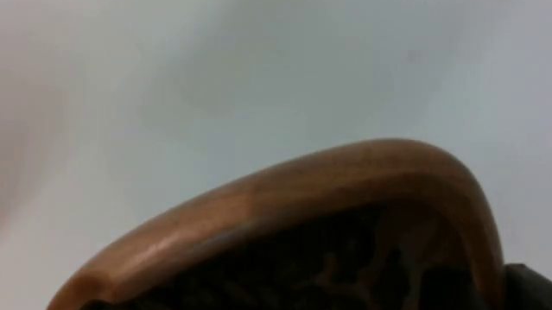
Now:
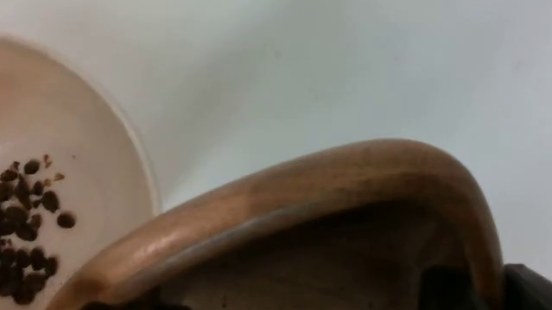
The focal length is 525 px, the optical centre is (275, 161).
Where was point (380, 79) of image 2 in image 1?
[268, 80]
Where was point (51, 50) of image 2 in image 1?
out of view
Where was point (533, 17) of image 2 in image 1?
[432, 8]
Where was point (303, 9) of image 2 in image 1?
[177, 0]
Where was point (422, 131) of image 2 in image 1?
[316, 135]
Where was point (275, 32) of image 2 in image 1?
[144, 27]
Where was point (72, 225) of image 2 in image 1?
out of view
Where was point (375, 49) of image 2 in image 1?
[261, 46]
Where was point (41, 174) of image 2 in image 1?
out of view
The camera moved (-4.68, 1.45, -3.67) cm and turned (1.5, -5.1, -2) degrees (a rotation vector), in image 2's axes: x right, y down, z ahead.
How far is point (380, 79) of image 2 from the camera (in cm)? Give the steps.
In image 1: (268, 80)
Lens distortion: small
Corrected for the turn = (268, 80) rotated by (-1.5, 5.1, 2) degrees = (317, 94)
Shift in x = 317 − 380 = -63 px
Pixels from centre = 317 − 275 = 42 px
Depth = (focal length × move right − pixels from centre × move ahead) ÷ shift = (525 × (-4.68) − 42 × (-3.67)) ÷ (-63) = (-2457 − (-154.14)) ÷ (-63) = -2302.86 ÷ (-63) = 36.6 cm
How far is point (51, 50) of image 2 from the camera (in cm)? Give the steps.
In image 1: out of view, so can't triangulate
Depth by eye ≈ 33.7 cm
